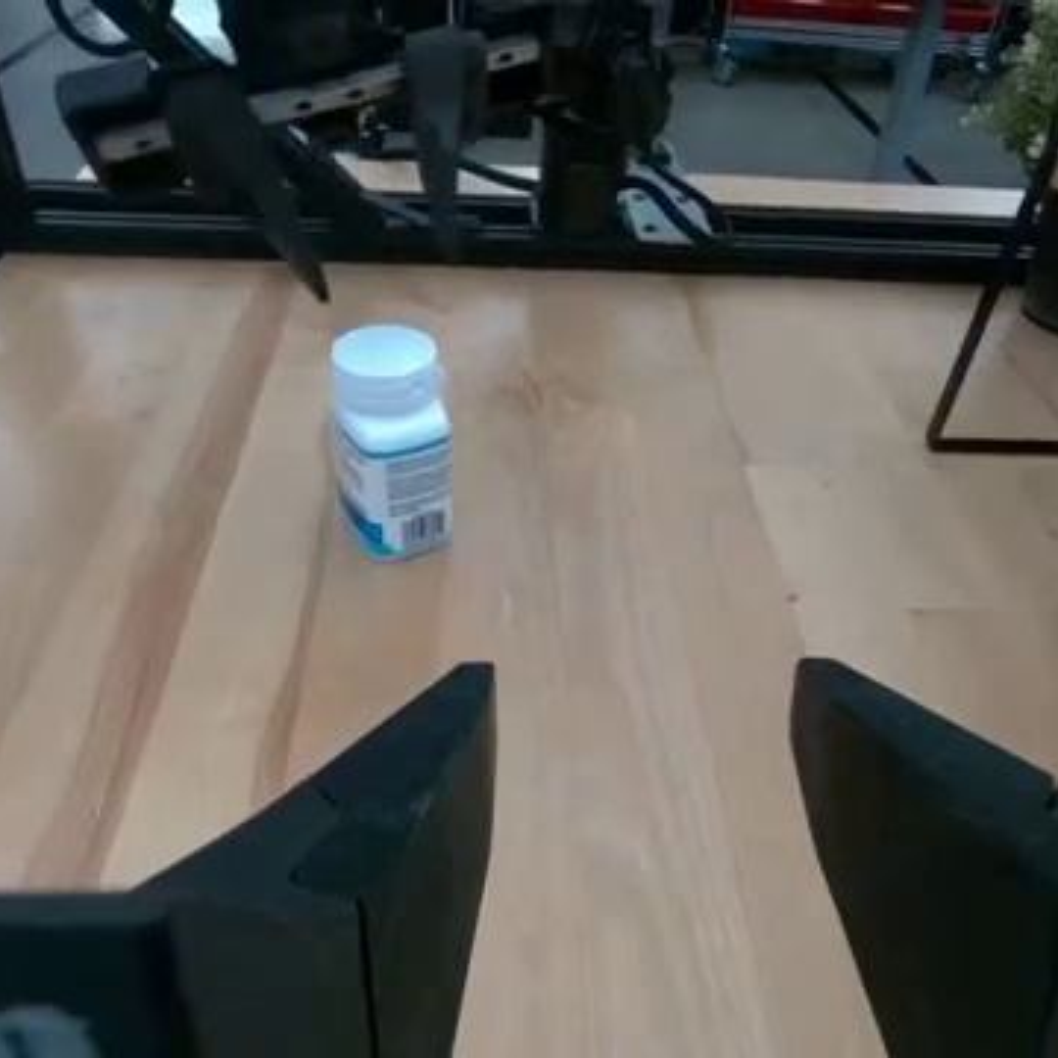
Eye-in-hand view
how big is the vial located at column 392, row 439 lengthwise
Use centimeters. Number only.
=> 9.2
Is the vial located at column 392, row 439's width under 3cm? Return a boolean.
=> false
